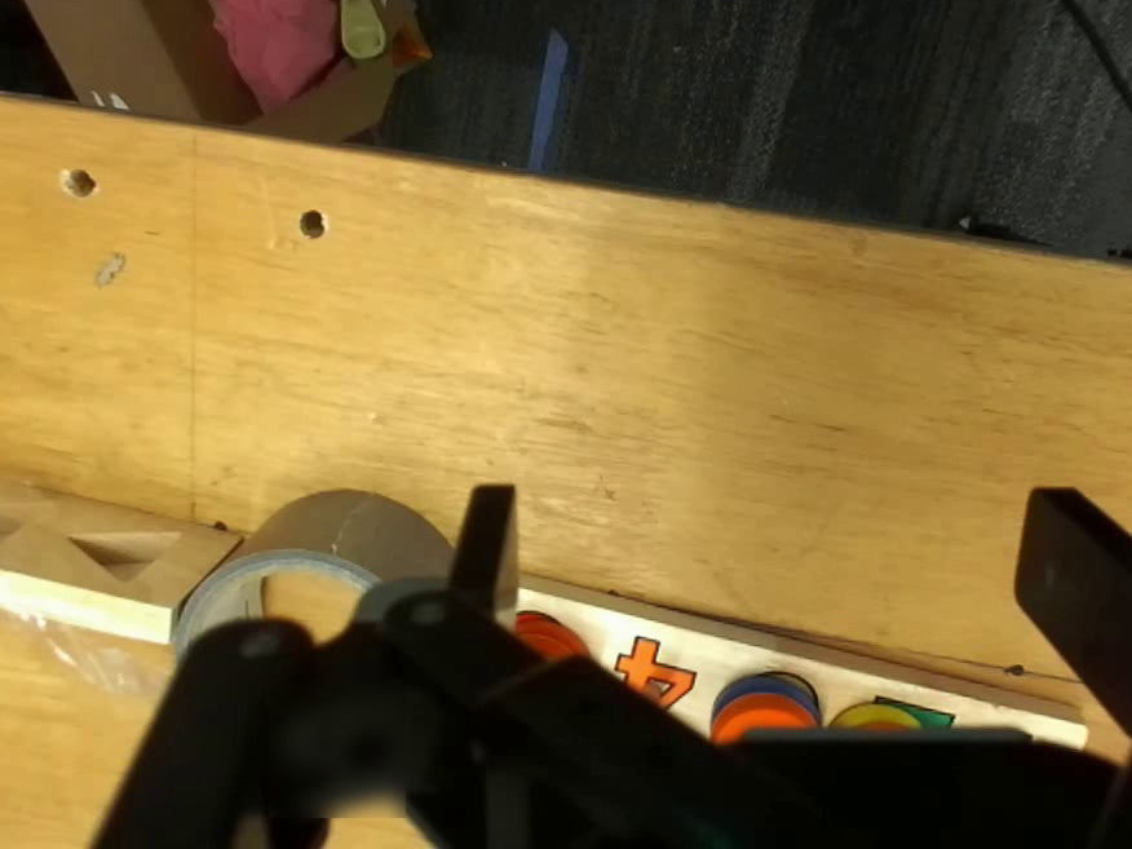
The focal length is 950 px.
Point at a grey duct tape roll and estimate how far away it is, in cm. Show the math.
Pixel: (350, 536)
Edges: (195, 588), (428, 522)
Size in pixels = sqrt((428 - 195)^2 + (588 - 522)^2) = 242 px
Physical size: about 7.7 cm
Depth = focal length * physical size / size in pixels = 950 * 7.7 / 242 = 30.2 cm
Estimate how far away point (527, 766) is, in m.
0.090
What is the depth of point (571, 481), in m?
0.330
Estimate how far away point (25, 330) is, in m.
0.334
